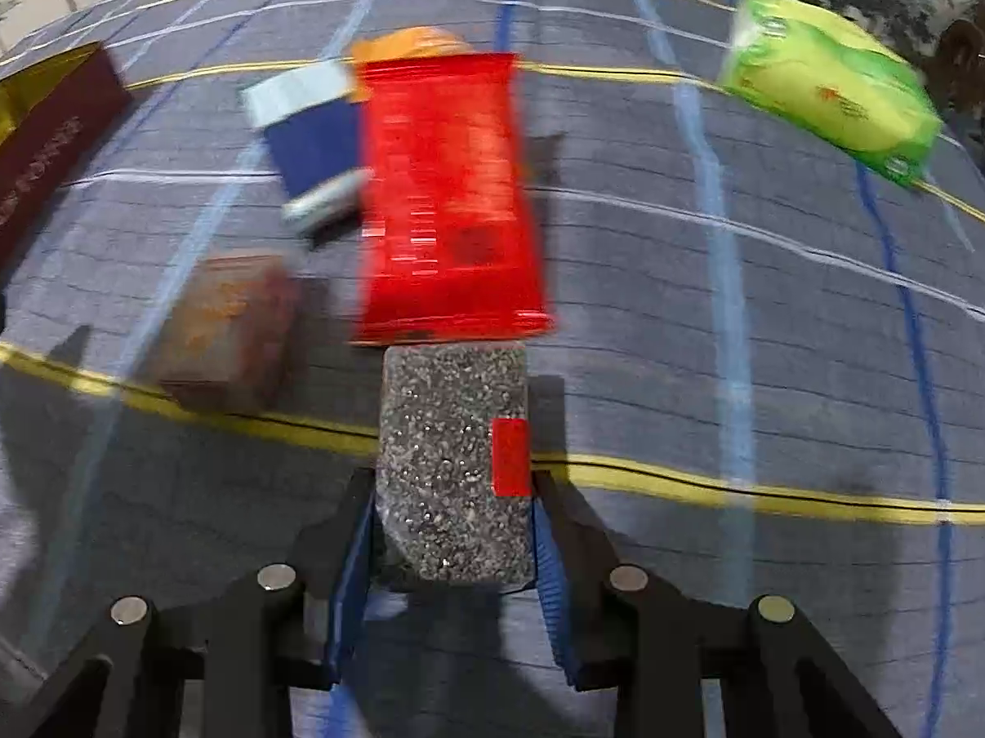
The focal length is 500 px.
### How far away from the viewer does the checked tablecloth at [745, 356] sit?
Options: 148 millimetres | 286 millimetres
148 millimetres

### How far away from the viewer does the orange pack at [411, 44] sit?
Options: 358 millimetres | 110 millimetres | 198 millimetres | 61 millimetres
198 millimetres

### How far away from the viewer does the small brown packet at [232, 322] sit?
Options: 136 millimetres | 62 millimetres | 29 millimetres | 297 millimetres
136 millimetres

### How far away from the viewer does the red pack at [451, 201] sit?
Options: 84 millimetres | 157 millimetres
157 millimetres

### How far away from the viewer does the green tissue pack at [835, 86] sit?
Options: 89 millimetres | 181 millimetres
181 millimetres

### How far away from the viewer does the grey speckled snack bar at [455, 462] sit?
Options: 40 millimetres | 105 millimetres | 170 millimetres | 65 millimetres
105 millimetres

